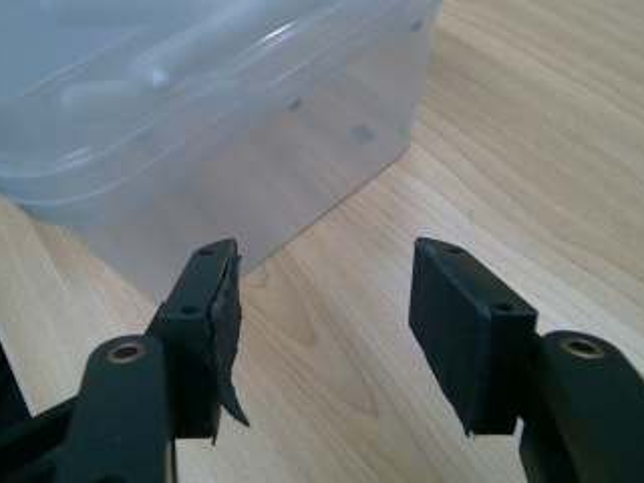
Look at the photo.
Say the depth of the spot at pixel (x=397, y=174). [centimetres]
23.7 centimeters.
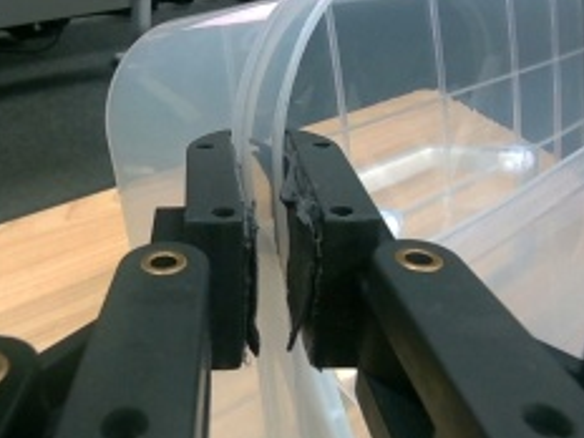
Say the depth of the spot at pixel (x=33, y=338). [centimetres]
32.3 centimeters.
